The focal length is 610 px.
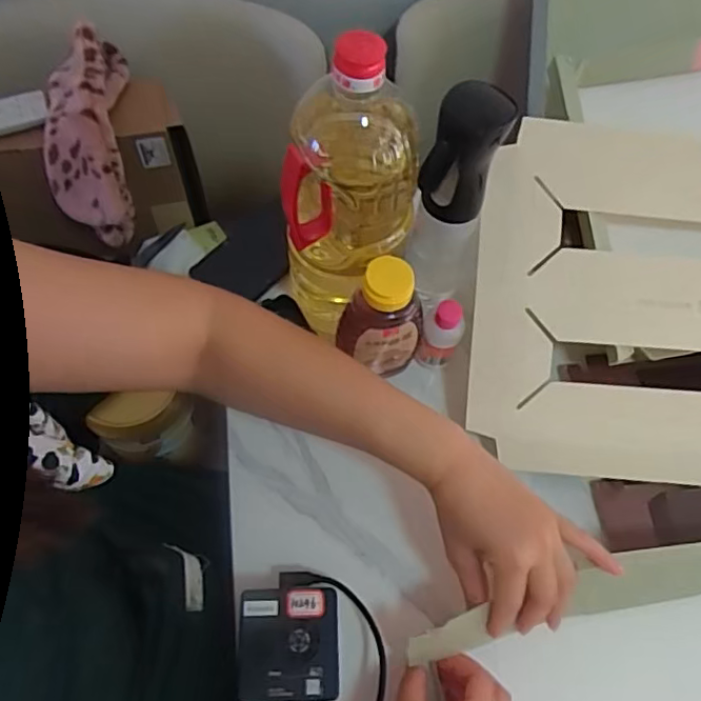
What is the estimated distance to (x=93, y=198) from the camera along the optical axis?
0.67 m

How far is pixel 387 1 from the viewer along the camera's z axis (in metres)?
0.83

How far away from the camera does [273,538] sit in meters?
0.53

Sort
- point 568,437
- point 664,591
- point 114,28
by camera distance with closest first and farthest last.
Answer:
1. point 664,591
2. point 568,437
3. point 114,28

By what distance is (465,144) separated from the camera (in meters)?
0.43

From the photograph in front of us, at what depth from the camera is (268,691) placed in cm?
43.5

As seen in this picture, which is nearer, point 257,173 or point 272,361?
point 272,361

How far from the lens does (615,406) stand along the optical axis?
545 millimetres

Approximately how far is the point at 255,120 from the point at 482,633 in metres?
0.71

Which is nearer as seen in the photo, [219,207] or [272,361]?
[272,361]

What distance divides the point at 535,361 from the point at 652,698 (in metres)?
0.45

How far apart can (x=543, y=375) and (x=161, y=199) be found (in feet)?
1.66

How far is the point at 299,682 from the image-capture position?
438 millimetres

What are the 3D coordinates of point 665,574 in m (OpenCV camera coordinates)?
(0.242, 0.172, 0.465)

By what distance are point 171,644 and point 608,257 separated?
0.49 m

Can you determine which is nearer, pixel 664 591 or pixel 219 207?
pixel 664 591

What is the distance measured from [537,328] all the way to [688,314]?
13.4 centimetres

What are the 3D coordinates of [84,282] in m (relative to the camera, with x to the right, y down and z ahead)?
(-0.167, -0.043, 0.382)

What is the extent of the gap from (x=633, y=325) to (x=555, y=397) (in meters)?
0.09

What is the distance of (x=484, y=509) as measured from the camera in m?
0.43

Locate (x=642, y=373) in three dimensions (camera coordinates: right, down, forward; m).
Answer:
(0.273, 0.021, 0.567)

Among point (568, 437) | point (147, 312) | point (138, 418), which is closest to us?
point (147, 312)

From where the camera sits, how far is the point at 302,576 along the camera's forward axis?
492mm
